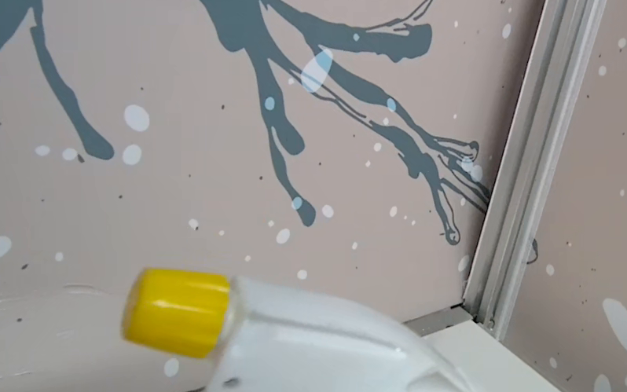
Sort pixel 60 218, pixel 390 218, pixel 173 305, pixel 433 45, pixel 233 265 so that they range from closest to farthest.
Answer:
pixel 173 305
pixel 60 218
pixel 233 265
pixel 433 45
pixel 390 218

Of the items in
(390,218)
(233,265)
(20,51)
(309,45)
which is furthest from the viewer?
(390,218)

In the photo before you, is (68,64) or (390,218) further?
(390,218)

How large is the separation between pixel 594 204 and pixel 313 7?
0.291m

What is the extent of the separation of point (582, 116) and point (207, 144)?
0.320m

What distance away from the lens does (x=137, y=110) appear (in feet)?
1.143

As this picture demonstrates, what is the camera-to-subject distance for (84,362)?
1.228 ft

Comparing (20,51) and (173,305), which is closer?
(173,305)

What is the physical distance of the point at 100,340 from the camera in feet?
1.237

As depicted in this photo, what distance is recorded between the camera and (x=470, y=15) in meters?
0.446

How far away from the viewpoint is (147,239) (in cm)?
37.6

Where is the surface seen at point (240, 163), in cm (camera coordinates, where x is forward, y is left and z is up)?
(39.1, 4.4, 2.1)

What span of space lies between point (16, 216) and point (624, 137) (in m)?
0.425

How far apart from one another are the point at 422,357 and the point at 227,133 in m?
0.272

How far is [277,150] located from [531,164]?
0.794 ft

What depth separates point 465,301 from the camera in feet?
1.800

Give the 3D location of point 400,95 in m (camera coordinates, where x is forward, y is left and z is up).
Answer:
(0.443, -0.073, 0.079)

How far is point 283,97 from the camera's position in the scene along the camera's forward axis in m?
0.390

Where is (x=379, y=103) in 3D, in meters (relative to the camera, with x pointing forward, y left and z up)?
(0.435, -0.055, 0.071)

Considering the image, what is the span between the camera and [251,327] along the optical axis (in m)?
0.111

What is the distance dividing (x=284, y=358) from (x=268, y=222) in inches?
11.95

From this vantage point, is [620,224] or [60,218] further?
[620,224]

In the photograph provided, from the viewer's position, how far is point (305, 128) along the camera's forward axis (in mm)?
407
